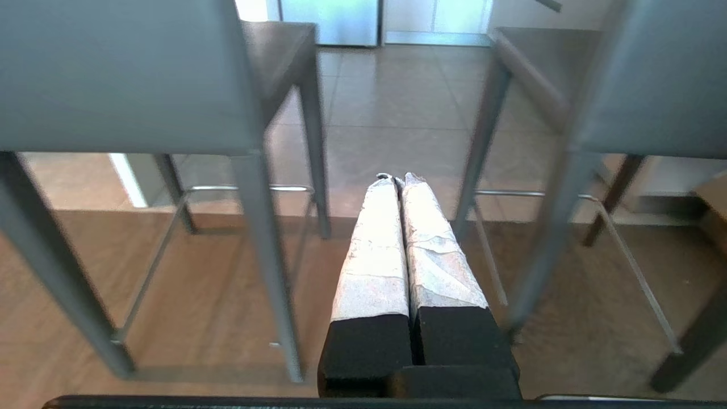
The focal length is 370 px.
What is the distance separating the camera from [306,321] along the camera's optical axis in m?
0.865

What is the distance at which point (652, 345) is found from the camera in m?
0.821

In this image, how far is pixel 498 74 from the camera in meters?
0.740

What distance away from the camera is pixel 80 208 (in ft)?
3.730

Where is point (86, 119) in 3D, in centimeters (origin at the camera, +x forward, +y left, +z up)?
(38.0, 29.2, 9.6)

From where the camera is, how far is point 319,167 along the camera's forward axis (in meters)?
0.892

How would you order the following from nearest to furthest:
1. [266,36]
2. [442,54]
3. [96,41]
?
[96,41], [266,36], [442,54]

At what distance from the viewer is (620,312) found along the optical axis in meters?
0.882

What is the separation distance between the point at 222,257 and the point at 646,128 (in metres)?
0.946

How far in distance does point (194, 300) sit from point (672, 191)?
1331 millimetres

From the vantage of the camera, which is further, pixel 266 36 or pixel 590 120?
pixel 266 36

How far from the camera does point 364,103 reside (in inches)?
69.72

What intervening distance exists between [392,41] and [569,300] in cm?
210.2

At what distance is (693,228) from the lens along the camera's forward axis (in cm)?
110.3

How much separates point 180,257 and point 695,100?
1079 millimetres

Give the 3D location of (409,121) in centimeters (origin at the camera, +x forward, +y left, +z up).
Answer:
(162.8, -19.4, 39.7)

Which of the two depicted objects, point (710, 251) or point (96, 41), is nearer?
point (96, 41)

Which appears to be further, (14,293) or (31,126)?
(14,293)

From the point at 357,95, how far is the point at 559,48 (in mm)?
1326

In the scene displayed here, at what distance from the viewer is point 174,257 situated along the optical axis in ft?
3.283

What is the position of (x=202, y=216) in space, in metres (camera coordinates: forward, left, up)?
(1.131, 0.501, -0.016)

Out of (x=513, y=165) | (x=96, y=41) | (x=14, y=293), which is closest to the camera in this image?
(x=96, y=41)

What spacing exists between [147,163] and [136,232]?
0.733 feet
